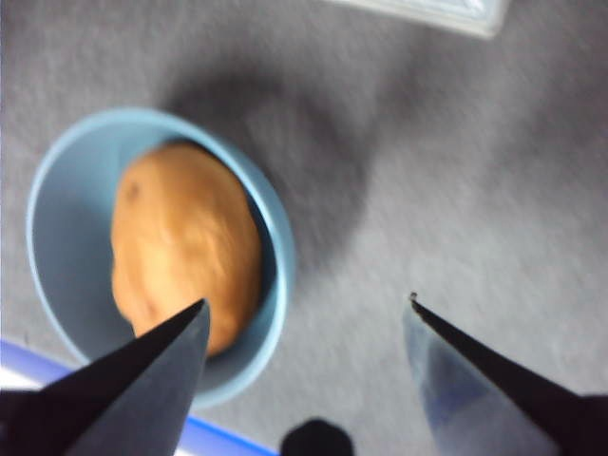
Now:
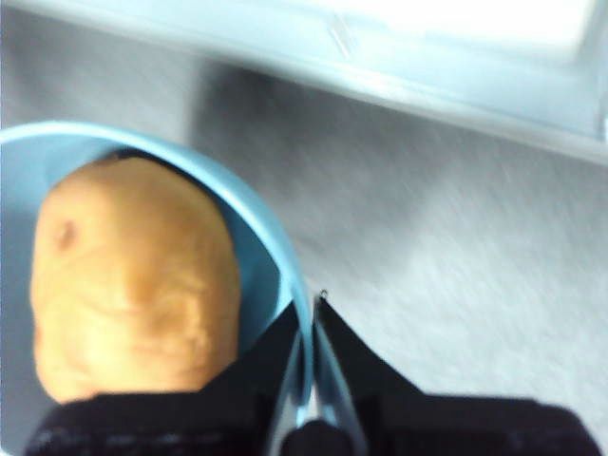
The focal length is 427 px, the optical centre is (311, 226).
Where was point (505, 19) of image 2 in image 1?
out of view
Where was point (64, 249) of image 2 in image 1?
moved
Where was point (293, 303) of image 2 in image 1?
on the gripper
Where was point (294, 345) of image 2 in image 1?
on the gripper
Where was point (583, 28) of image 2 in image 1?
out of view
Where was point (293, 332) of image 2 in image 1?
on the gripper
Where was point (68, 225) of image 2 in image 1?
moved
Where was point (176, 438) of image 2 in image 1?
on the gripper
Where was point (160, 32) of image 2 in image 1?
out of view
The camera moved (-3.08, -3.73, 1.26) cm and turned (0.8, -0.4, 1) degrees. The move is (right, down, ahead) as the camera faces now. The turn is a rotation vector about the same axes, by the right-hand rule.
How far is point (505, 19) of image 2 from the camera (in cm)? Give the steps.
Same point in image 1: out of view, so can't triangulate
Estimated depth ≈ 15.6 cm
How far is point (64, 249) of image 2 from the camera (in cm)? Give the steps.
Same point in image 1: it moved, so can't triangulate
Estimated depth ≈ 11.4 cm
